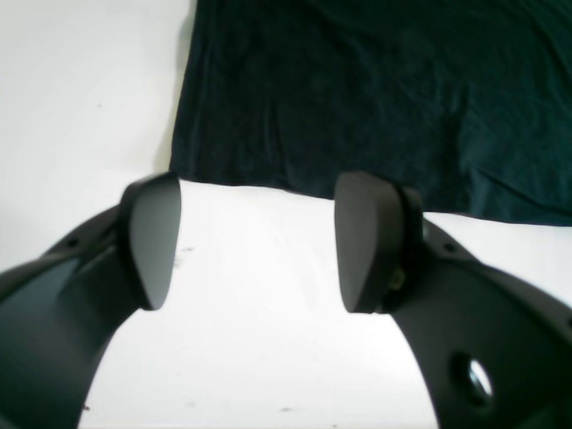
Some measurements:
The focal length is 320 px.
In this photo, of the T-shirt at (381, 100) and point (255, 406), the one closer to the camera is point (255, 406).
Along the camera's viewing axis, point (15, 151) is 21 cm out.
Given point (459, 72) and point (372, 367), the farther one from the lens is point (459, 72).
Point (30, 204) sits 20 cm from the camera.
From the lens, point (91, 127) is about 23 cm away.
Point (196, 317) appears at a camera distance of 20 cm.
